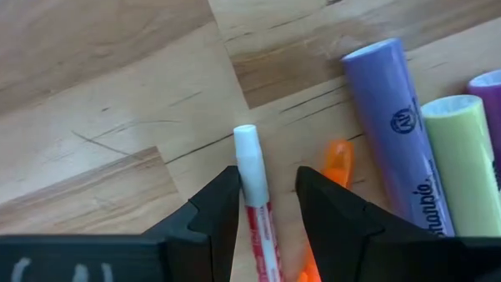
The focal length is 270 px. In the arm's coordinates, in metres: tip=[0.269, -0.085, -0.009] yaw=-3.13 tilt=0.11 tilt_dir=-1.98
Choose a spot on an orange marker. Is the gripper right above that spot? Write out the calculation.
Orange marker: at (335, 165)
Where the gripper would land: (274, 181)
Offset right in the picture ≈ 0.020 m
Offset up in the picture ≈ 0.011 m
Picture right, in the arm's axes = (cos(yaw), sin(yaw)) = (cos(-3.13), sin(-3.13)) = (-1.000, -0.012)
Picture up, in the arm's axes = (-sin(yaw), cos(yaw)) = (0.012, -1.000)
Move = offset right × picture right + offset up × picture up = 0.020 × (-1.000, -0.012) + 0.011 × (0.012, -1.000) = (-0.020, -0.011) m
Goal = tip + move = (0.269, -0.085) + (-0.020, -0.011) = (0.249, -0.096) m
Distance to move = √((-0.020)² + (-0.011)²) = 0.023 m
Lined up (within 0.02 m)? 0.023 ≥ 0.02, so no
